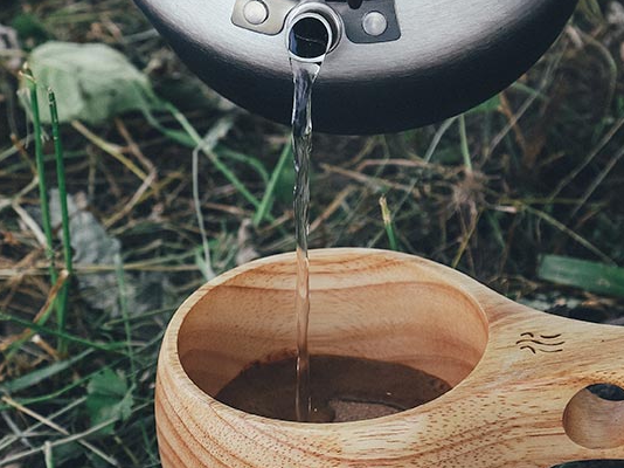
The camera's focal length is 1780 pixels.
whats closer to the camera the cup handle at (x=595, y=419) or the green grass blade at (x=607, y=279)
cup handle
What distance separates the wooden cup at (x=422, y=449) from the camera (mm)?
435
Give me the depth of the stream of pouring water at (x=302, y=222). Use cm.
49.2
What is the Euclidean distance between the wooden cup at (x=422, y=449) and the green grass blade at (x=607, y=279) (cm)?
16.5
